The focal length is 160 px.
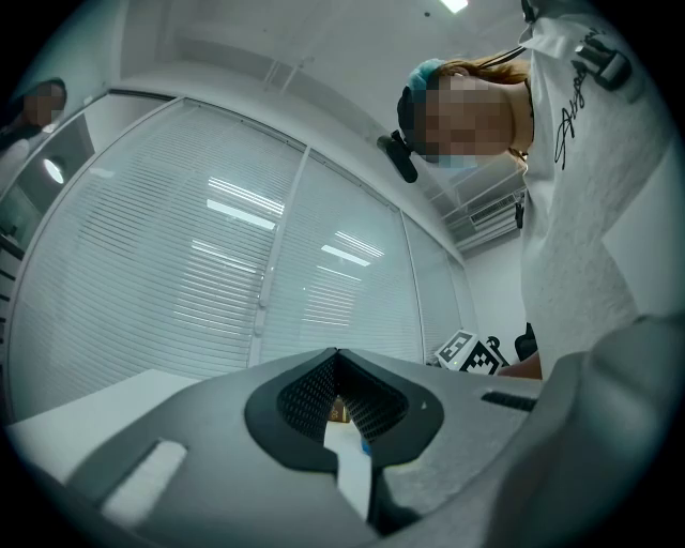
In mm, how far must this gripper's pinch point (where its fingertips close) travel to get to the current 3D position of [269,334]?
535

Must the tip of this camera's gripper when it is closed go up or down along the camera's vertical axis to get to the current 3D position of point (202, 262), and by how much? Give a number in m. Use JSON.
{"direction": "up", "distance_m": 0.086}

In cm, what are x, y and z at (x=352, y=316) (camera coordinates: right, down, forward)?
(6.1, 22.2, 78.8)

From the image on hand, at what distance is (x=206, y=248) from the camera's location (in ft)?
1.634

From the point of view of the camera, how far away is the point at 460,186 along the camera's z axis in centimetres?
222.0

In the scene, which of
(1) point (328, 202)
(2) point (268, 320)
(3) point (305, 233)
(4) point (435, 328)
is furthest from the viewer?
(4) point (435, 328)

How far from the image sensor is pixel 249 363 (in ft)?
1.501

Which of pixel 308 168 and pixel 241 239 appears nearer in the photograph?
pixel 241 239

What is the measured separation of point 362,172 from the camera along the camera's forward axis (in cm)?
143.4

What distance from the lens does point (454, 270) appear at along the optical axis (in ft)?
7.257

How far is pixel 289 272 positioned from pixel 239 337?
12.79 inches

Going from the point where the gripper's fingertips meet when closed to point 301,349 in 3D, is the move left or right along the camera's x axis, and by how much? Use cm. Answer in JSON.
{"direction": "left", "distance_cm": 16.0}

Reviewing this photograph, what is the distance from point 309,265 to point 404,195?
1.794 meters

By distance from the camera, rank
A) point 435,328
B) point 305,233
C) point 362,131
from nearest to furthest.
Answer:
point 305,233 < point 435,328 < point 362,131

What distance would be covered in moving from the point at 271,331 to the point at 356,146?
2.127 metres

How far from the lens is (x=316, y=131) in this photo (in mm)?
1264

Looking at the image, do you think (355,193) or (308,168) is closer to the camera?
(308,168)

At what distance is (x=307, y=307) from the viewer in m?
0.668

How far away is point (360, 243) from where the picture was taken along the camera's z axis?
103.0 centimetres

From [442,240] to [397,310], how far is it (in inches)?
75.02

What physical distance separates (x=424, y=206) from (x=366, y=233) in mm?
1852

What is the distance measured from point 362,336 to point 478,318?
2839 millimetres

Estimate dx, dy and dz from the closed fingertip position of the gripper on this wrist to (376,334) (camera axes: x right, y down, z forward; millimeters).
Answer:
(187, 288, 724)

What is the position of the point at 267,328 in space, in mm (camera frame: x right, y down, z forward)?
(-267, 205, 542)

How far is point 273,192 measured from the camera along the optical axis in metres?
0.767

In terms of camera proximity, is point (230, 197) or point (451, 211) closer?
point (230, 197)

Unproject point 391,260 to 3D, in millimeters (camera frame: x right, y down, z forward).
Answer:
(381, -85, 1177)
